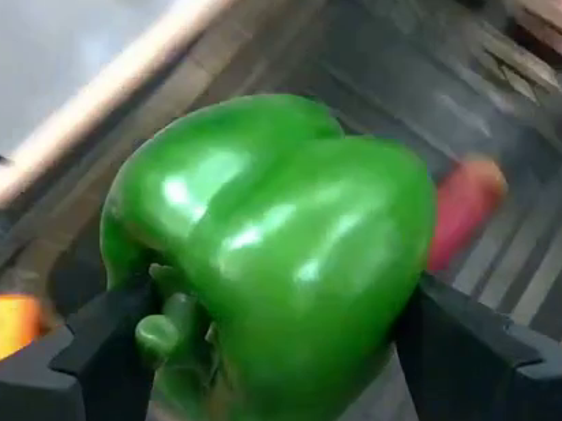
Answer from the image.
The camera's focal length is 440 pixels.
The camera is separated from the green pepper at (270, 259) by 76 mm.
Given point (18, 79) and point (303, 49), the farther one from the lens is point (18, 79).
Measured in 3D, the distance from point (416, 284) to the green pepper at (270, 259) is 34 mm.
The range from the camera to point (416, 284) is 92 mm.
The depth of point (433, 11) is 386 mm.
